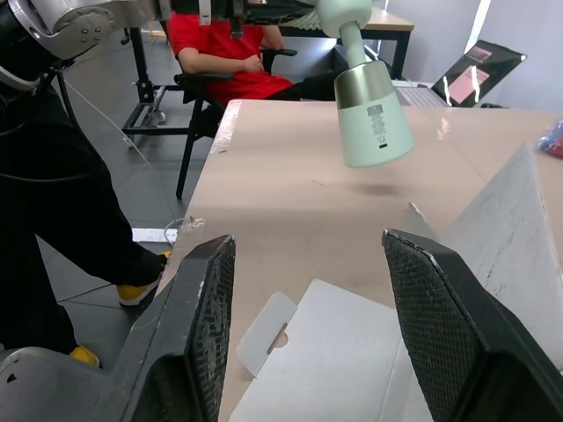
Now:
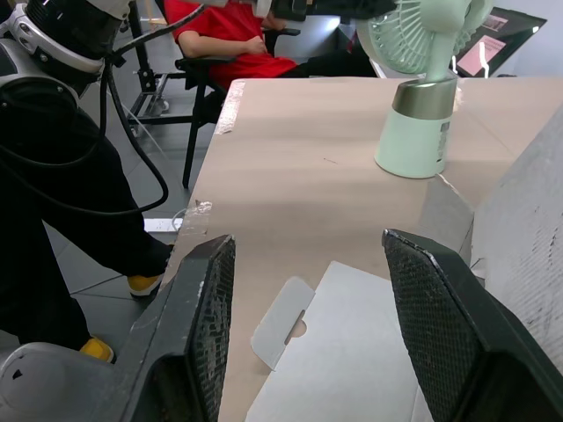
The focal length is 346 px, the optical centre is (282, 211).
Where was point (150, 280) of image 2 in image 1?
[140, 289]
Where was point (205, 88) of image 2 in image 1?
[202, 102]
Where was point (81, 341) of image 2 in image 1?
[68, 349]
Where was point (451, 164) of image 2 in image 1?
[428, 190]
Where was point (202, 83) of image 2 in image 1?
[200, 97]
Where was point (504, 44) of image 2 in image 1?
[488, 75]
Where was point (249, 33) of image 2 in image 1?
[247, 52]
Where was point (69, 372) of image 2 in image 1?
[61, 377]
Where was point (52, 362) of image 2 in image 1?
[45, 367]
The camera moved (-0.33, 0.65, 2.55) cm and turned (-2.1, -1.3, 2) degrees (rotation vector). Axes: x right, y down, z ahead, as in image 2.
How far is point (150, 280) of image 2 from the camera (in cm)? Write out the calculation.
In image 1: (140, 289)
Lens distortion: small
Without the rotation = (140, 289) rotated by (2.1, 1.3, -2) degrees = (153, 280)
Parallax in x = 153 - 150 = 3 px, too small to triangulate
Depth by eye ≈ 109.5 cm
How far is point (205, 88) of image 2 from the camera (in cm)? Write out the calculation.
In image 1: (202, 102)
Lens distortion: small
Without the rotation = (202, 102) rotated by (2.1, 1.3, -2) degrees = (205, 91)
Parallax in y = 91 - 88 = 3 px, too small to triangulate
Depth by eye ≈ 126.0 cm
